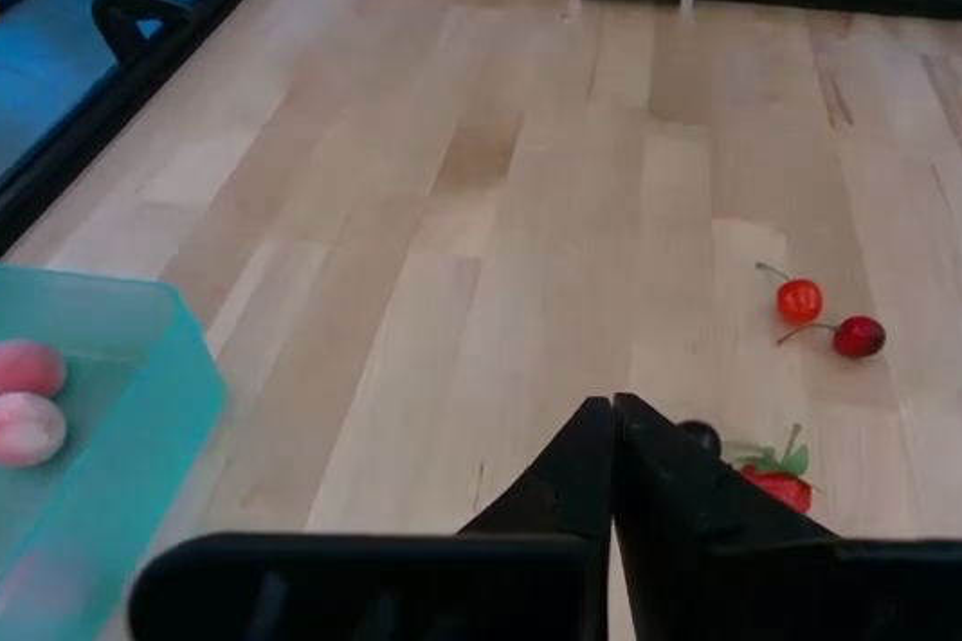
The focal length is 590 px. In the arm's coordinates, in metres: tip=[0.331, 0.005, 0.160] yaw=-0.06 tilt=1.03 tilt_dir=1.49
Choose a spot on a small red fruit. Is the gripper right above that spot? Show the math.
Small red fruit: at (860, 335)
Spot straight below the gripper: (572, 630)
Offset right in the image ≈ 0.156 m
Offset up in the image ≈ 0.139 m
Image right, in the arm's axes = (cos(yaw), sin(yaw)) = (cos(-0.06), sin(-0.06)) = (0.998, -0.060)
Image up, in the arm's axes = (-sin(yaw), cos(yaw)) = (0.060, 0.998)
Move = offset right × image right + offset up × image up = 0.156 × (0.998, -0.060) + 0.139 × (0.060, 0.998) = (0.164, 0.129) m
Goal = tip + move = (0.331, 0.005) + (0.164, 0.129) = (0.495, 0.134) m
Distance to move = √(0.164² + 0.129²) = 0.209 m
Lined up (within 0.02 m)? 0.209 ≥ 0.02, so no
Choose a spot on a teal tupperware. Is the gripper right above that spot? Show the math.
Teal tupperware: at (71, 514)
Spot straight below the gripper: (572, 630)
Offset right in the image ≈ -0.183 m
Offset up in the image ≈ 0.024 m
Image right, in the arm's axes = (cos(yaw), sin(yaw)) = (cos(-0.06), sin(-0.06)) = (0.998, -0.060)
Image up, in the arm's axes = (-sin(yaw), cos(yaw)) = (0.060, 0.998)
Move = offset right × image right + offset up × image up = -0.183 × (0.998, -0.060) + 0.024 × (0.060, 0.998) = (-0.181, 0.035) m
Goal = tip + move = (0.331, 0.005) + (-0.181, 0.035) = (0.150, 0.040) m
Distance to move = √((-0.181)² + 0.035²) = 0.184 m
Lined up (within 0.02 m)? 0.184 ≥ 0.02, so no
